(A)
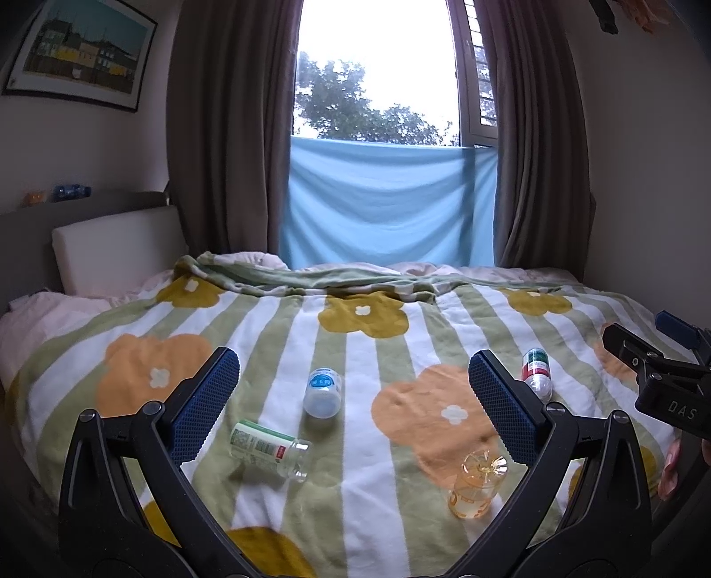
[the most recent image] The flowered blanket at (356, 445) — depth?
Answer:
approximately 35.3 cm
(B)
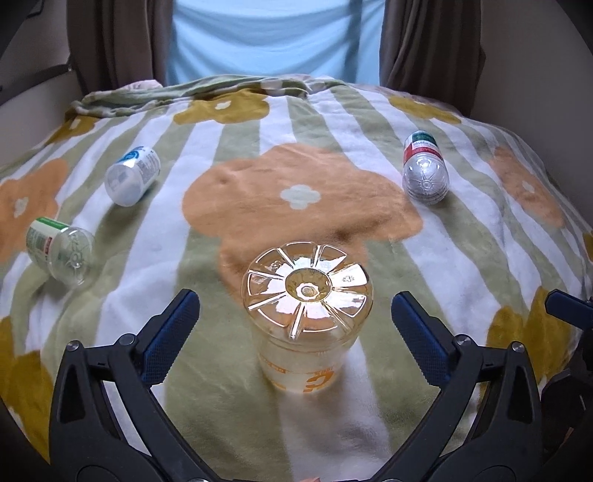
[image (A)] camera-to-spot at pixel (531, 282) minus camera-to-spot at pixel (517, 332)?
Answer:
approximately 36.9 cm
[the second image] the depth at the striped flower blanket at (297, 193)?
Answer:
approximately 27.0 cm
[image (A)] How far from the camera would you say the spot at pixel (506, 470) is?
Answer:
approximately 27.3 cm
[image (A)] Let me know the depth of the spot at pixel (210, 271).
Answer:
approximately 82.4 cm
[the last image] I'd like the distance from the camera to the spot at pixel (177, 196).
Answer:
approximately 25.8 cm
